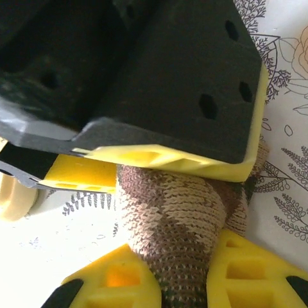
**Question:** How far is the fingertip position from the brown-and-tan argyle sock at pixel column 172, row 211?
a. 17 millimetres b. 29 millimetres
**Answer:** b

